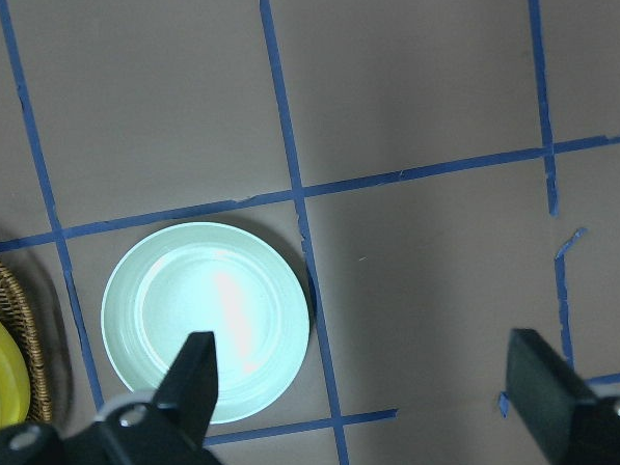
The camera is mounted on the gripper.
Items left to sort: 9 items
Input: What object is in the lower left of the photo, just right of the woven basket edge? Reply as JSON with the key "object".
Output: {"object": "plate"}
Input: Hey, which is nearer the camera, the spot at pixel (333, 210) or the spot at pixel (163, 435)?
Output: The spot at pixel (163, 435) is nearer.
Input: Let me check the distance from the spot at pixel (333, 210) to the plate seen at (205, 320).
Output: Straight line: 6.6 inches.
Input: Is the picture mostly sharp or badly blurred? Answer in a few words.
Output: Mostly sharp
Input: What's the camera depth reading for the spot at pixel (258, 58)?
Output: Approximately 17.5 inches.
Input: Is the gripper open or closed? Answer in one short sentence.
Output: The gripper is open.
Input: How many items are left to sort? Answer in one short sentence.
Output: There are 9 items left to sort.
